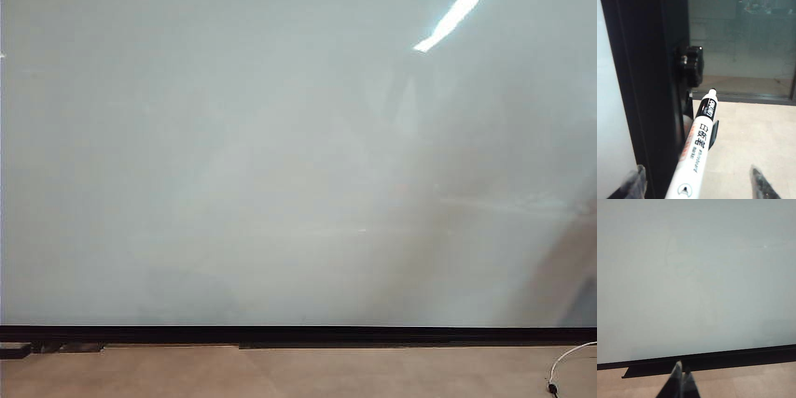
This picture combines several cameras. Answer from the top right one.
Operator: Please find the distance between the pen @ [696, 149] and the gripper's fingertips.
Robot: 13 mm.
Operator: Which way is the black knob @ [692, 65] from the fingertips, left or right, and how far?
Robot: Left: 3 mm.
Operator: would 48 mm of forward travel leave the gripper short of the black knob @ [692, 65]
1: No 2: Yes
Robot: 1
